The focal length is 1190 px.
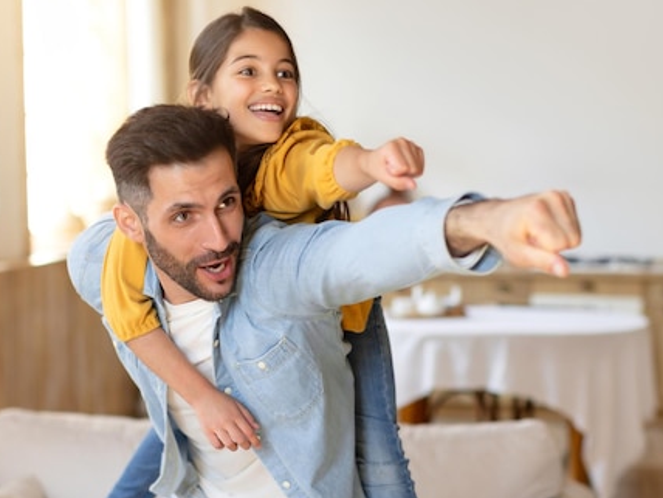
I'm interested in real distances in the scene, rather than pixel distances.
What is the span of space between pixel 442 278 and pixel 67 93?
231 centimetres

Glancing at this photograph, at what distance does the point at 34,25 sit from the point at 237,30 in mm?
3957

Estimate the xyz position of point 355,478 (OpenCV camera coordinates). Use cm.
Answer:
(3, 33, 172)

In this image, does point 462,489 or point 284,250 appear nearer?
point 284,250

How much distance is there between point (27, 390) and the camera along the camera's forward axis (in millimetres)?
5012

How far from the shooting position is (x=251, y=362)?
1531 millimetres

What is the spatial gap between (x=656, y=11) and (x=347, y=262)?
611 centimetres

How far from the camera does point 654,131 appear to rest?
695cm

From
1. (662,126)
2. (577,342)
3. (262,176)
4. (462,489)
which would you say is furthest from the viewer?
(662,126)

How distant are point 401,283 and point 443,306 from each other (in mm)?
3770

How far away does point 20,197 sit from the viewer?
514cm

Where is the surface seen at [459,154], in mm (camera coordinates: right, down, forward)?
(759, -561, 7107)

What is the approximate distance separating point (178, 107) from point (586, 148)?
5749 millimetres

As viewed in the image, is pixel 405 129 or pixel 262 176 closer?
pixel 262 176

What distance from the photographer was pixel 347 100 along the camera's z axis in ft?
23.8

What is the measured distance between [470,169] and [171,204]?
5753 mm

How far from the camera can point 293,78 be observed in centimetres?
176

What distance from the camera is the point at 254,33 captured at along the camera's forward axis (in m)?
1.74

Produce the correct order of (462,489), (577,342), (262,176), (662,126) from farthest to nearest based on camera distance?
(662,126) → (577,342) → (462,489) → (262,176)

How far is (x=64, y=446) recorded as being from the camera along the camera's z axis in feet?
9.48

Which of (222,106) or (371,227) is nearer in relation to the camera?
(371,227)

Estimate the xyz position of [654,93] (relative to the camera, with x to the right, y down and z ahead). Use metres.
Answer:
(1.87, -0.90, 6.95)

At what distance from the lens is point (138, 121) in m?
1.50
